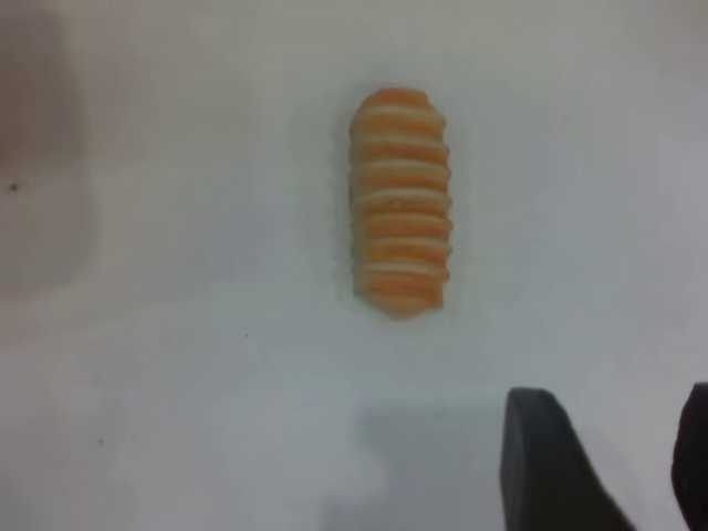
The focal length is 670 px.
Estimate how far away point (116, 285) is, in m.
0.43
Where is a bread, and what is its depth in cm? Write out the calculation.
Pixel: (399, 199)
Edges: (395, 88), (405, 317)
Span in pixels = √((405 - 395)² + (317 - 88)²) = 229 px
True span ≈ 14.8 cm
Distance from the camera = focal length × true span / span in pixels = 670 × 14.8 / 229 = 43.3 cm
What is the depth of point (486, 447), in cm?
41.6
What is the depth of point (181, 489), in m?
0.40
